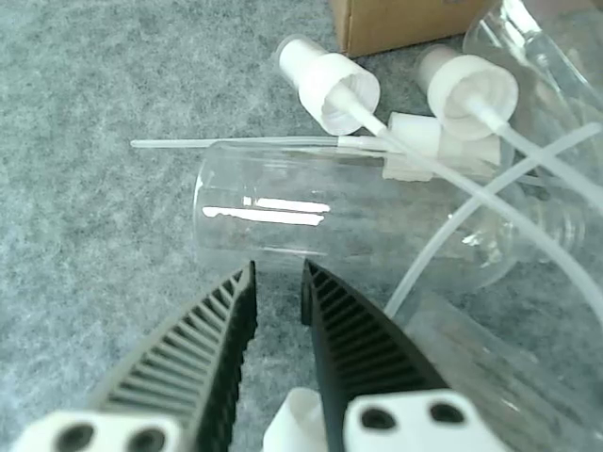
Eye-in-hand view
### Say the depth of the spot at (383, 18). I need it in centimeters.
Roughly 13.8 cm from the viewpoint.

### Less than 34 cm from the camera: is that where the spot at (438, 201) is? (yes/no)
yes

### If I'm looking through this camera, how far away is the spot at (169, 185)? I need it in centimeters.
Depth: 15.6 cm.

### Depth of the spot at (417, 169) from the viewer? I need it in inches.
5.4 in or so.

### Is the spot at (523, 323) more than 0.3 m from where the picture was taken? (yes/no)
no

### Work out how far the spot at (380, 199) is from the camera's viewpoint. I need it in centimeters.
14.1 cm, roughly.

